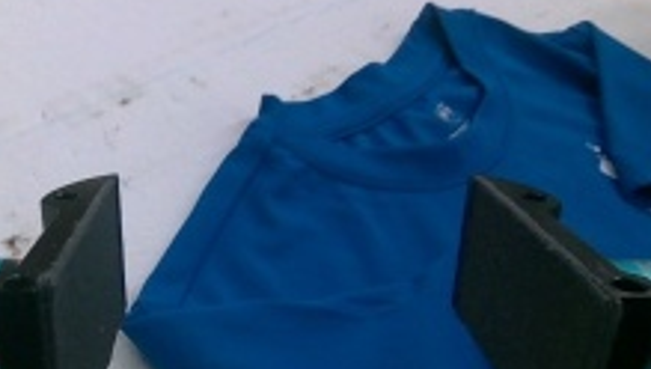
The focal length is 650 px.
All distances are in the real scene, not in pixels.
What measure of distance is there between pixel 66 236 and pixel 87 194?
0.015 m

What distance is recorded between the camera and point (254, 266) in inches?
7.45

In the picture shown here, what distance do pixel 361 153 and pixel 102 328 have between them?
0.159m

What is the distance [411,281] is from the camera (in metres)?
0.204

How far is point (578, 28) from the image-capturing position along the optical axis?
35.4 cm

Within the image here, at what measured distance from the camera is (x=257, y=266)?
19.0cm

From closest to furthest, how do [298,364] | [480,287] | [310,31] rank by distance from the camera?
1. [480,287]
2. [298,364]
3. [310,31]

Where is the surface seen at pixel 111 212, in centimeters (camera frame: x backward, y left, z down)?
(-9.6, 3.3, 0.4)

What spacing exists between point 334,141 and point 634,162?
0.133m

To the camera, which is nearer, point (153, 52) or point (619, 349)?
point (619, 349)

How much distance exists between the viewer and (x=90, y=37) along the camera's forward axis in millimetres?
255

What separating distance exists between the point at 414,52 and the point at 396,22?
0.115 feet

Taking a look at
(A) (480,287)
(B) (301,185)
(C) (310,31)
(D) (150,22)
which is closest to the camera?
(A) (480,287)

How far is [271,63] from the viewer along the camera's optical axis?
275 millimetres

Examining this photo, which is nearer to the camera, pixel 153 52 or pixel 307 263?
pixel 307 263

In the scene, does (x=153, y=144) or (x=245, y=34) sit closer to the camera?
(x=153, y=144)

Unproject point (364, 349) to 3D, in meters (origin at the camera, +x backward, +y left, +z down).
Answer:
(-0.179, -0.010, 0.046)

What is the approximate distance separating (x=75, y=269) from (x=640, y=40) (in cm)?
38.6

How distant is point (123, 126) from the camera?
222 mm

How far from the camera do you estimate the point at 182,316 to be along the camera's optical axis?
16.3 cm

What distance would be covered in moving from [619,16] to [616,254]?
22.0 cm

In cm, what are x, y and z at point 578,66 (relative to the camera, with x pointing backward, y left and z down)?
(-32.6, -11.7, -5.5)

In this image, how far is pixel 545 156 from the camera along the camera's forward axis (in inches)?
10.82
